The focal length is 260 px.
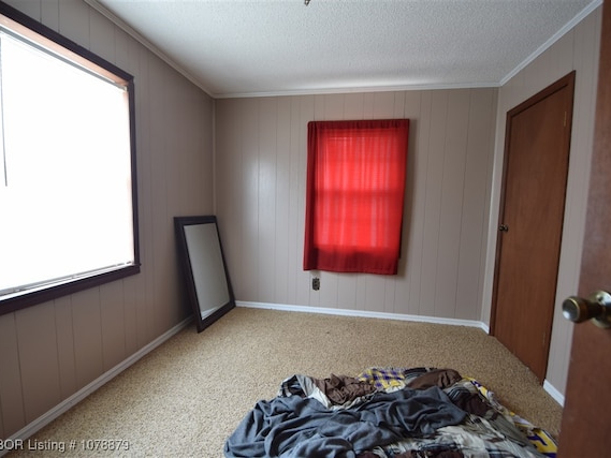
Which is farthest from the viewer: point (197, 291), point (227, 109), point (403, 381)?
point (227, 109)

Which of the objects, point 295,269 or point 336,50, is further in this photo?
point 295,269

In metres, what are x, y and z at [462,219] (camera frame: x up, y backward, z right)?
(0.10, -2.65, 1.60)

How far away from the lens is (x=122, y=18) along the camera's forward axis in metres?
1.75

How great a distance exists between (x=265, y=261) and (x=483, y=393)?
2239 millimetres

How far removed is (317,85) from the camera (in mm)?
2693

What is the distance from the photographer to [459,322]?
2.72 metres

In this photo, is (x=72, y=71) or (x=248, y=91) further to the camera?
(x=248, y=91)

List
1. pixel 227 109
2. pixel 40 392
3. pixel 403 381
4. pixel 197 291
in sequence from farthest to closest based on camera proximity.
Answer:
pixel 227 109 → pixel 197 291 → pixel 403 381 → pixel 40 392

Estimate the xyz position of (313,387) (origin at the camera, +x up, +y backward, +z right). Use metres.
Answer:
(-1.02, -1.67, 0.05)

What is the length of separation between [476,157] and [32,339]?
360 cm

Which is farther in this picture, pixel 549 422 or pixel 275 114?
pixel 275 114

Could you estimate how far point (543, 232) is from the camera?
1.86 metres

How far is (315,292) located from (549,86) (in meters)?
2.64

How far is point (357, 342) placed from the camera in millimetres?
2333

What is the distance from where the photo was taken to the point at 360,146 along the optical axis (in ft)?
8.90

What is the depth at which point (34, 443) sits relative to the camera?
4.28 ft

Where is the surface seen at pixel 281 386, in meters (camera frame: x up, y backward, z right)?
(-1.02, -1.66, -0.15)

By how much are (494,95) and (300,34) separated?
77.7 inches

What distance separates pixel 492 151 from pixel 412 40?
1.37m

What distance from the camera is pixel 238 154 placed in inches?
117

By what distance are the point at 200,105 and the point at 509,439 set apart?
3.48 metres

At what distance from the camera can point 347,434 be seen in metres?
1.28
